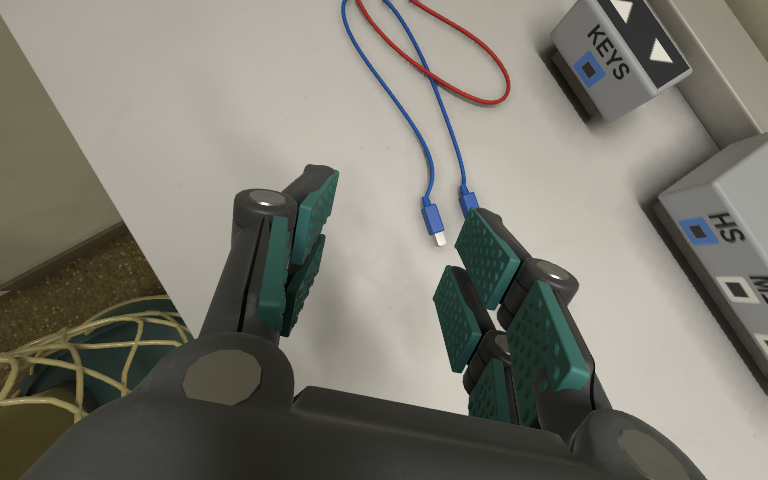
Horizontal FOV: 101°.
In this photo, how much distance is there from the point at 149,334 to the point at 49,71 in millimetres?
705

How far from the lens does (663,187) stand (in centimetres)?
34.7

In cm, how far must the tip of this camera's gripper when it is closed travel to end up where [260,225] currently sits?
6.5

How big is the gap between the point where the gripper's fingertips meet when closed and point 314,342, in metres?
0.193

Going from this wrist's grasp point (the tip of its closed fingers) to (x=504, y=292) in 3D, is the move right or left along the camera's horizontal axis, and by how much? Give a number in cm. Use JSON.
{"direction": "right", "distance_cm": 3.8}

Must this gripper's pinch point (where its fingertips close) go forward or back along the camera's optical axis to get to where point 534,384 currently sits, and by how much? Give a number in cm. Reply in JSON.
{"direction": "back", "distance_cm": 6.2}

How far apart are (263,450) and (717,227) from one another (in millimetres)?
398

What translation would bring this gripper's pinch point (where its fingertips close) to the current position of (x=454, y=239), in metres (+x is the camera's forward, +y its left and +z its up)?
(0.185, -0.067, 0.008)

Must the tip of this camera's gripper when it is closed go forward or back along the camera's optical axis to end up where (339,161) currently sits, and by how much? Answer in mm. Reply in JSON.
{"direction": "forward", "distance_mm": 181}

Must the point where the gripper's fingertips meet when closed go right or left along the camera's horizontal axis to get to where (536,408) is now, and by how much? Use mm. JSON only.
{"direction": "right", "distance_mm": 28}

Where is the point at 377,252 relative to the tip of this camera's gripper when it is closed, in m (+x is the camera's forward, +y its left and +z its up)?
(0.175, 0.009, -0.005)

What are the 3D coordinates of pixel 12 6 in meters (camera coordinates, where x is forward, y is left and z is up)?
(0.292, 0.343, 0.215)

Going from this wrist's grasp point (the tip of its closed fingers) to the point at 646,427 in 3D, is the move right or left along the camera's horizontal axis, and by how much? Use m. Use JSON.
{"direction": "right", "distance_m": 0.037}

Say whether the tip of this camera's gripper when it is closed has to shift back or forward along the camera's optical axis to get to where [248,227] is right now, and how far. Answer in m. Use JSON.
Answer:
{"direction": "back", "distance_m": 0.050}

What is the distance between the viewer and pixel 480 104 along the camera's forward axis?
333 mm

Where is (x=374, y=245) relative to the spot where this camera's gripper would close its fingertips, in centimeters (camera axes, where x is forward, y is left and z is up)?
(17.5, 1.2, 0.2)

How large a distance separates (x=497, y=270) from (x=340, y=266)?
21.2cm

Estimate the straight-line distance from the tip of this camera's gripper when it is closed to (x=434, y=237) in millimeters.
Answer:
180

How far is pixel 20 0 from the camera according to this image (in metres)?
0.293

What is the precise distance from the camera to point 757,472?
0.322 m
